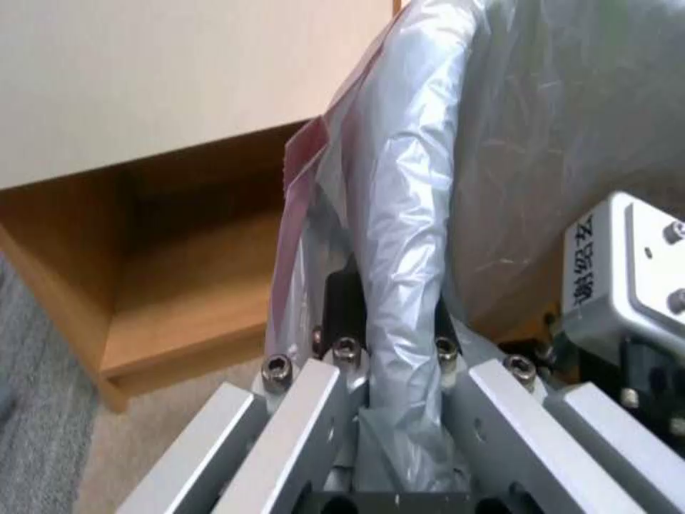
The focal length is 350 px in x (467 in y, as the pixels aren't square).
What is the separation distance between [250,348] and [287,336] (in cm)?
37.7

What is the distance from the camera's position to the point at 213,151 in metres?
0.637

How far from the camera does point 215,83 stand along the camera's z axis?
0.285 m

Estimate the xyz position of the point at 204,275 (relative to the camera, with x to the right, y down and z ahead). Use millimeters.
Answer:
(-208, 20, 522)

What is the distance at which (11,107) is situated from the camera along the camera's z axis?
25.6cm

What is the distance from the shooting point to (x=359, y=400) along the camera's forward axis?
0.323 ft

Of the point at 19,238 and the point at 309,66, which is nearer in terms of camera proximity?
the point at 309,66

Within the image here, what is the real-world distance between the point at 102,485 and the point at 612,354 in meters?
0.528

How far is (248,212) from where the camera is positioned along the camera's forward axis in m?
0.604

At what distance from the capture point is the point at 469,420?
0.290 ft

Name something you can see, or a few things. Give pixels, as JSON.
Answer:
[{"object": "garbage bag", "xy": [407, 235]}]

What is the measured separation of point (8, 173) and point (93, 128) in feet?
0.242

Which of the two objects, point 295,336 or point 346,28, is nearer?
point 295,336

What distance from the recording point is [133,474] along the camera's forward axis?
42.9cm

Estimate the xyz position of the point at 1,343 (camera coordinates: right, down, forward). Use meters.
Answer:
(-0.546, 0.102, 0.551)

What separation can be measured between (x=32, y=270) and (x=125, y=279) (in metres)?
0.179

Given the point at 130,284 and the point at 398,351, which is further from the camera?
the point at 130,284

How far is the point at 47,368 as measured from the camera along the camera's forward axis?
52.2cm
